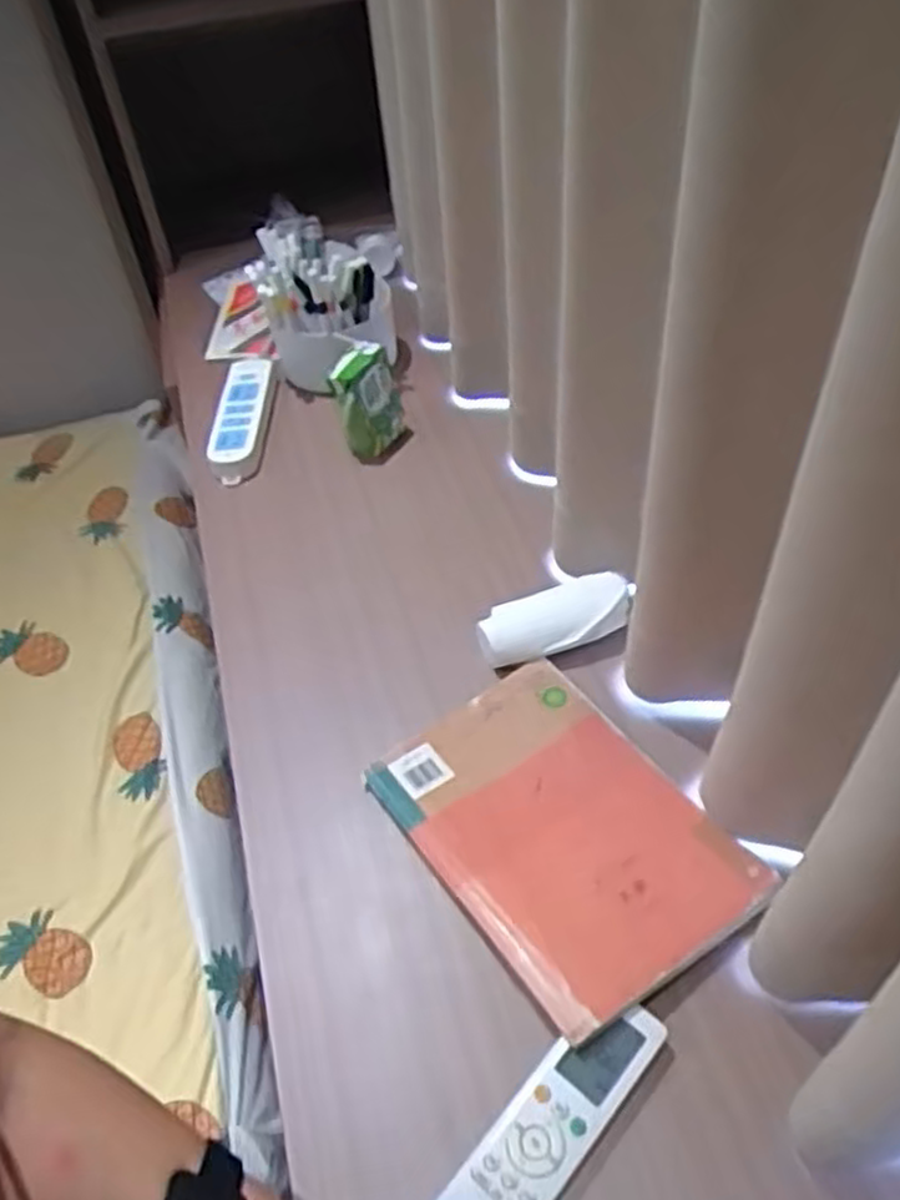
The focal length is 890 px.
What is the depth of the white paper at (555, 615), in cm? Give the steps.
Edges: (481, 647), (634, 591)
Actual size across the line of sight ≈ 14.1 cm
Size in pixels = sqrt((634 - 481)^2 + (647 - 591)^2) = 163 px
Depth = focal length * actual size / size in pixels = 890 * 14.1 / 163 = 77.0 cm
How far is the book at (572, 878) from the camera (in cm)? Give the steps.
Edges: (469, 701), (683, 973)
Actual size across the line of sight ≈ 25.2 cm
Size in pixels = sqrt((683 - 469)^2 + (973 - 701)^2) = 346 px
Depth = focal length * actual size / size in pixels = 890 * 25.2 / 346 = 64.8 cm
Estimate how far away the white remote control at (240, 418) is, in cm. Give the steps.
Edges: (253, 359), (227, 465)
Actual size across the line of sight ≈ 12.5 cm
Size in pixels = sqrt((253 - 227)^2 + (465 - 359)^2) = 109 px
Depth = focal length * actual size / size in pixels = 890 * 12.5 / 109 = 102.1 cm
